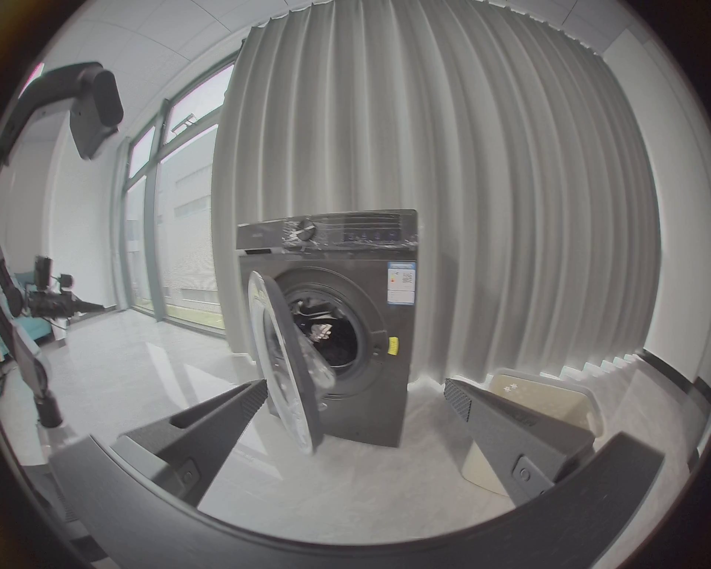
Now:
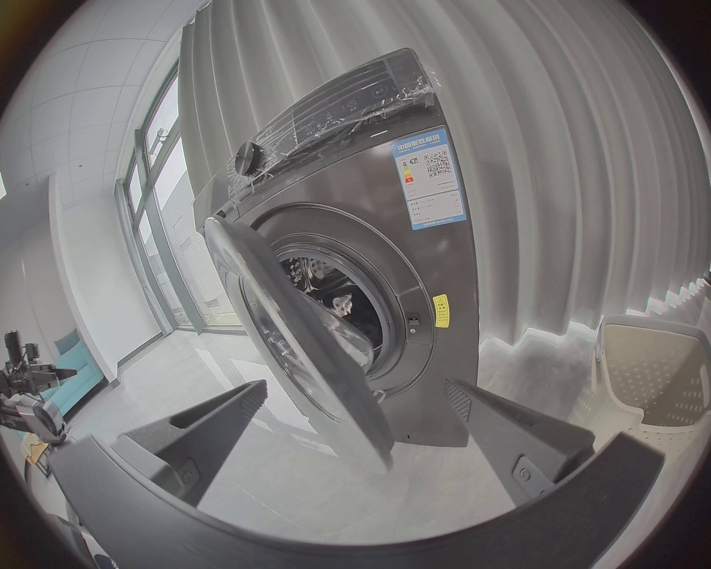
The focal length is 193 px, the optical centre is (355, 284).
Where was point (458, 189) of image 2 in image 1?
[413, 291]
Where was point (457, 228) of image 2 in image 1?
[408, 308]
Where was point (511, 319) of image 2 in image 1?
[442, 366]
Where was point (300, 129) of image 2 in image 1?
[346, 233]
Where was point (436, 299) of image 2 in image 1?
[391, 338]
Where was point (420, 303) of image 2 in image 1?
[382, 339]
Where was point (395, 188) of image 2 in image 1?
[383, 282]
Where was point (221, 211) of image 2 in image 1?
[269, 250]
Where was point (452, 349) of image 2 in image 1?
[395, 368]
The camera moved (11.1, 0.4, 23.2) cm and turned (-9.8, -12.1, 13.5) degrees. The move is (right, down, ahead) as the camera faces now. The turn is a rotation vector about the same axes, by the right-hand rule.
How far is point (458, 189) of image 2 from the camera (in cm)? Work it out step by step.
In image 1: (413, 291)
Lens distortion: too large to triangulate
Estimated depth ≈ 18.9 cm
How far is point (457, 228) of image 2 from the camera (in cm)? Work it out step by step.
In image 1: (408, 308)
Lens distortion: too large to triangulate
Estimated depth ≈ 20.8 cm
